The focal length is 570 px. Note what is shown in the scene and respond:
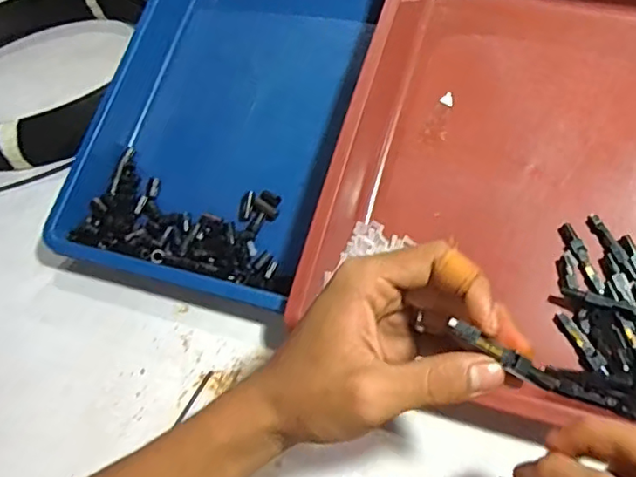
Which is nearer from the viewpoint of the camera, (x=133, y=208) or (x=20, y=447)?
(x=20, y=447)

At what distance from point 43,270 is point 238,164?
0.183 meters

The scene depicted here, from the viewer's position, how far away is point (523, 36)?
0.450m

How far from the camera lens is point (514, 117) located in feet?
1.427

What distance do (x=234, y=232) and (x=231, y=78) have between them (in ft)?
0.503

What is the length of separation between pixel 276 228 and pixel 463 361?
0.243 metres

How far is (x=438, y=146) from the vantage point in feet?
1.461

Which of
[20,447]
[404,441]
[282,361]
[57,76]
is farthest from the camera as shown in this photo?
[57,76]

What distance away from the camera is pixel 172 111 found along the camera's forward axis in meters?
0.541

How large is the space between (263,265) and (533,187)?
0.704 feet

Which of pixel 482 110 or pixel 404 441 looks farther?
pixel 482 110

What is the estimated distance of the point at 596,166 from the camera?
0.407 metres

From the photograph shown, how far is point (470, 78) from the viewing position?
0.456 m

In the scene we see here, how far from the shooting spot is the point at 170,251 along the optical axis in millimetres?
475

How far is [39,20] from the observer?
75.1cm

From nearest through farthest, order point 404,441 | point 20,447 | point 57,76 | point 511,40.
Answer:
point 404,441, point 20,447, point 511,40, point 57,76

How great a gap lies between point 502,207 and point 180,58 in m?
0.332

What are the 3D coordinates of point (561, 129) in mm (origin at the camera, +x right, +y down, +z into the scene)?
(187, -84, 419)

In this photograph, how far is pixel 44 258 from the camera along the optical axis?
0.508 m

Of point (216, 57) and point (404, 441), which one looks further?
point (216, 57)

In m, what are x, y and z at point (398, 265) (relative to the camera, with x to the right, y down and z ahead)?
(0.038, 0.012, 0.268)

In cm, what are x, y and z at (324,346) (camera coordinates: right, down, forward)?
(0.4, 4.8, 26.4)
